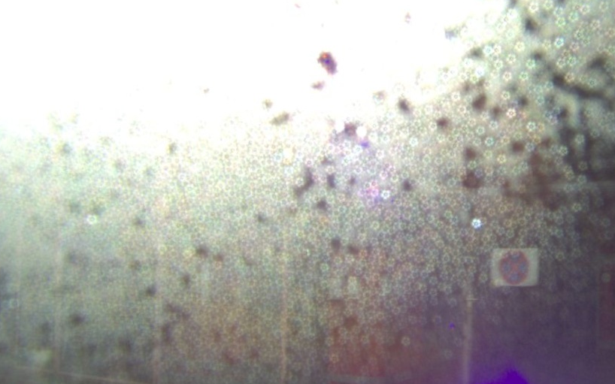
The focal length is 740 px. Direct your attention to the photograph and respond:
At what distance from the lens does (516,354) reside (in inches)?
369

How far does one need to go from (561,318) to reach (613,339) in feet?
6.93

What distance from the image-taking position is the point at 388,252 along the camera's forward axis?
7268 mm

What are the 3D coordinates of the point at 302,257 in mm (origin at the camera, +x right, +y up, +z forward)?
(-33, -670, 7942)

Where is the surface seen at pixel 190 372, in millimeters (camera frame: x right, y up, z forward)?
(-1306, -1977, 8532)

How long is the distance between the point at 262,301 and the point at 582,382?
4.07 m

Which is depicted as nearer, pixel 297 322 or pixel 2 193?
pixel 297 322

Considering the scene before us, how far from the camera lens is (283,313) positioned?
766 cm

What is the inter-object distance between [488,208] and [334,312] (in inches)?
118

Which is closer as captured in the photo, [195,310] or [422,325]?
[422,325]

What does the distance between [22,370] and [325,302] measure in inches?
175

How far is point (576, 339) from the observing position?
1268 cm

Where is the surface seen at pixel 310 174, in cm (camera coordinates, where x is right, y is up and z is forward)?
(6, 21, 981)

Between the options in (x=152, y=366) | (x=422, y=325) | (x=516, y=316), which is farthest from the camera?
(x=152, y=366)

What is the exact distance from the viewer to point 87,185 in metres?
29.1

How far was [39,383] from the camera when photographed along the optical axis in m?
9.12

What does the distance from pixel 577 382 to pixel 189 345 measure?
4.72m

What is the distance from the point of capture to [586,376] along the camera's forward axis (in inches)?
363

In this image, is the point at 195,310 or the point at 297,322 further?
the point at 195,310

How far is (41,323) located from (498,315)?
637 centimetres

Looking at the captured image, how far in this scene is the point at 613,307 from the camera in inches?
450

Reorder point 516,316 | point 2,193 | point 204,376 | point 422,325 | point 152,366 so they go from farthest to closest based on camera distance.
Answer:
point 2,193 > point 152,366 > point 516,316 > point 204,376 > point 422,325

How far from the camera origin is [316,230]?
7.86m
